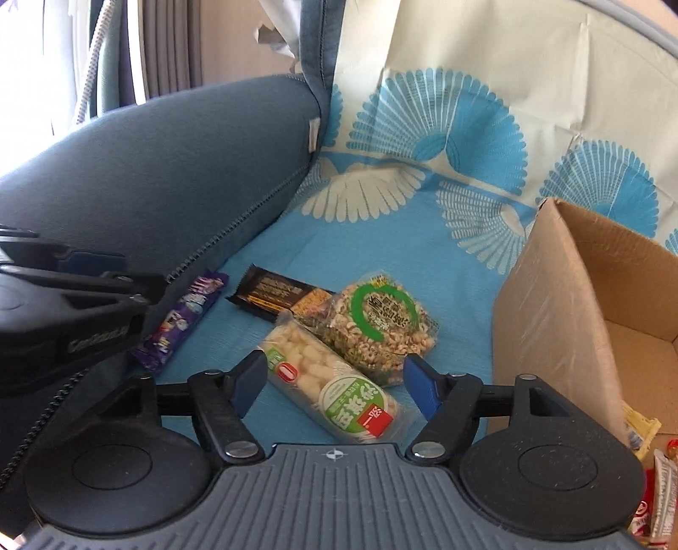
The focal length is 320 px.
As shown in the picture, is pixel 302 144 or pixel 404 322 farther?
pixel 302 144

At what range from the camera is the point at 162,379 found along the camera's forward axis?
21.3 cm

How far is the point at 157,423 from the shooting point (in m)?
0.06

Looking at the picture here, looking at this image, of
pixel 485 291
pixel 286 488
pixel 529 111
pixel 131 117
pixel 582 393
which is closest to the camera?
pixel 286 488

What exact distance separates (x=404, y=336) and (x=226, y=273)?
175 mm

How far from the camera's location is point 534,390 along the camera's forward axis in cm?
7.7

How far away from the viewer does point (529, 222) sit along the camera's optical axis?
394 millimetres

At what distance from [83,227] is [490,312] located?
1.147ft

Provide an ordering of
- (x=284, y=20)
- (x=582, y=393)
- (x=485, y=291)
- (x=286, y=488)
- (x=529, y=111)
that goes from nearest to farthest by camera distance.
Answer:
(x=286, y=488) < (x=582, y=393) < (x=485, y=291) < (x=529, y=111) < (x=284, y=20)

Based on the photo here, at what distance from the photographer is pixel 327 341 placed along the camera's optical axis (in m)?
0.23

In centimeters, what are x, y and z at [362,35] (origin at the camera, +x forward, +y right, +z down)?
(37.7, 4.3, -38.3)

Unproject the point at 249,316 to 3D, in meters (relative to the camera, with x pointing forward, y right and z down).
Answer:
(0.270, -0.075, 0.028)

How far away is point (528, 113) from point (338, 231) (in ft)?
1.10

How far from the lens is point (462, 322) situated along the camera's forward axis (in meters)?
0.28

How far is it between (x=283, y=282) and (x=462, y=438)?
0.23 meters

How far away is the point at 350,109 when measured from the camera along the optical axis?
16.40 inches

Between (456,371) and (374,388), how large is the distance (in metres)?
0.08

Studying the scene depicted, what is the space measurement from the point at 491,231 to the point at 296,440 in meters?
0.36

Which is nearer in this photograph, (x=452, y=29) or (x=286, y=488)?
(x=286, y=488)

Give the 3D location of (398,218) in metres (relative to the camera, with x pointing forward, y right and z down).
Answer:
(0.387, 0.080, -0.083)

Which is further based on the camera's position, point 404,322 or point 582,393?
point 404,322

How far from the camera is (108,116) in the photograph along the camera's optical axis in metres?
0.21

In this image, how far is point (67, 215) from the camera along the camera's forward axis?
145mm
